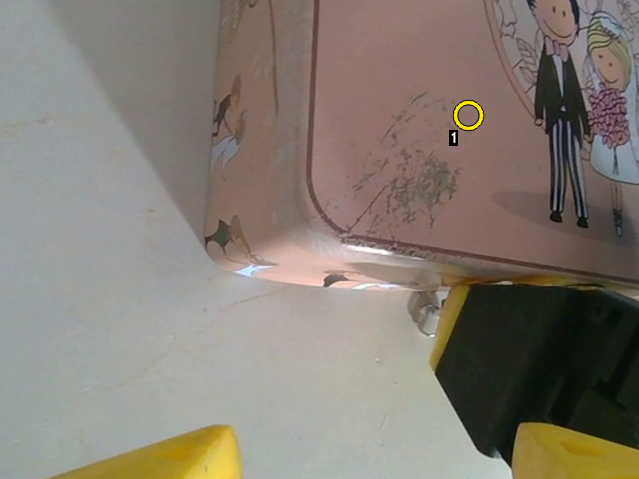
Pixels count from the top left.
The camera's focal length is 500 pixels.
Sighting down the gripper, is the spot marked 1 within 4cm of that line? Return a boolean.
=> false
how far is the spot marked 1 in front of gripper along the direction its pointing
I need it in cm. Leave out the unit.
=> 8.3
